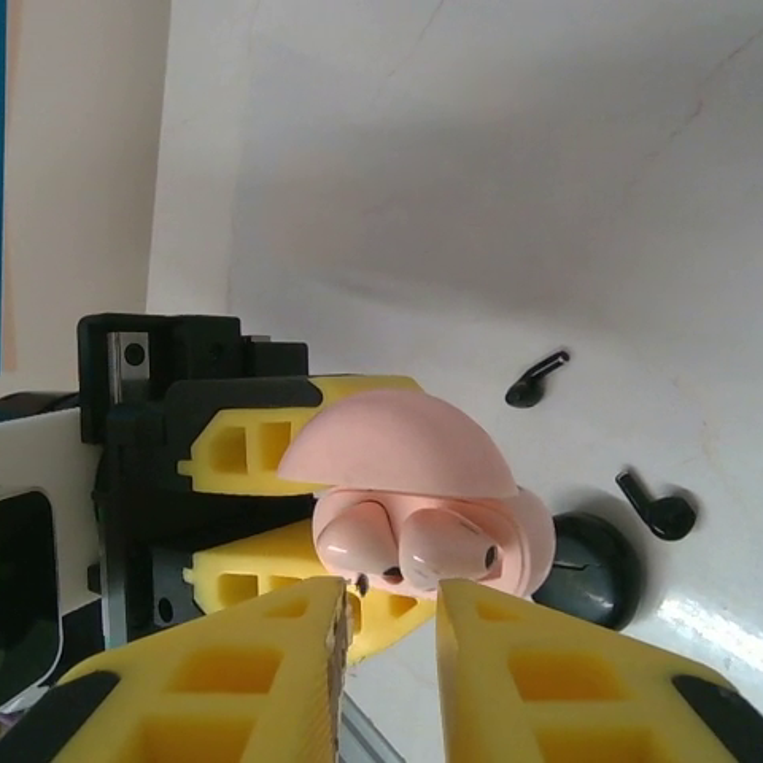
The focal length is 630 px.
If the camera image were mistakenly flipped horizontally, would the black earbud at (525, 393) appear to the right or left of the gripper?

Left.

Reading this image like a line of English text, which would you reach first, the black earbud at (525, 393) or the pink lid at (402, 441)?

The pink lid.

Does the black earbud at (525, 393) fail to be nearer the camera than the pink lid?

Yes.

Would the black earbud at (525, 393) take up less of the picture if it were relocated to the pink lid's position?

No.

